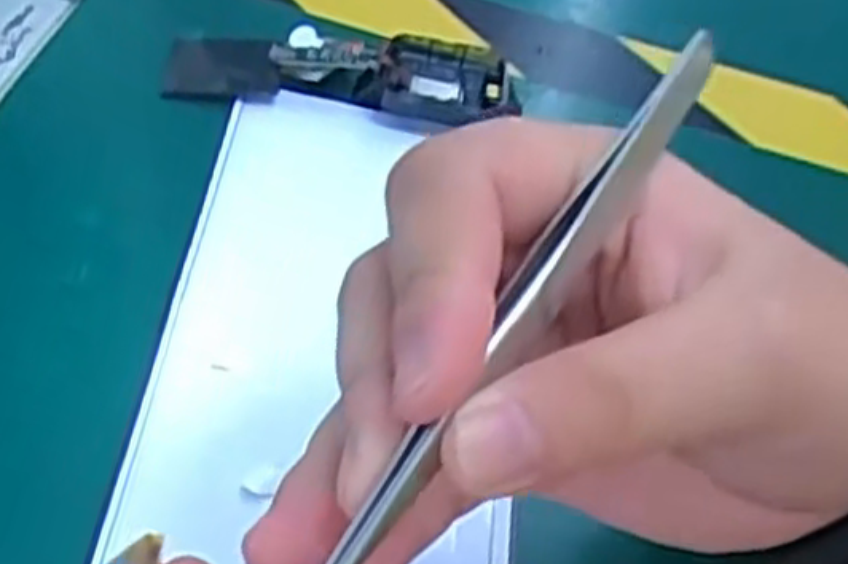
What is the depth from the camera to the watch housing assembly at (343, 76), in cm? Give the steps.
Opposite edges: (169, 56), (517, 93)
Real span parallel to the image plane ≈ 11.3 cm
Apparent span = √((517 − 169)² + (93 − 56)²) = 350 px
Focal length ≈ 1080 px
Distance = focal length × real span ÷ apparent span = 1080 × 11.3 ÷ 350 = 34.9 cm
